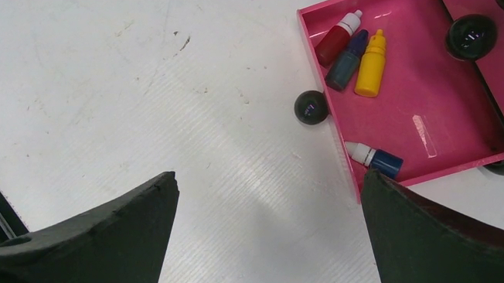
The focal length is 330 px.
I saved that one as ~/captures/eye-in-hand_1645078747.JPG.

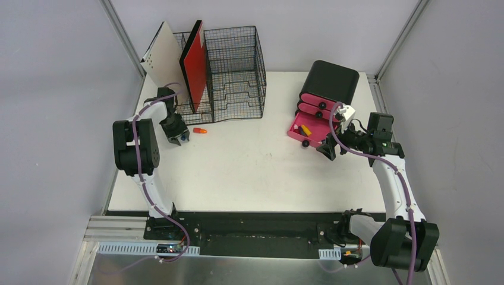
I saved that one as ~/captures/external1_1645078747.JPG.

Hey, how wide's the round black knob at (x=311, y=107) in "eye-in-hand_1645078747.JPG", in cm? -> 2.9
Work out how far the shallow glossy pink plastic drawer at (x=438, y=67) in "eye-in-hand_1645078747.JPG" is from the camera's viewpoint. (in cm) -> 29.9
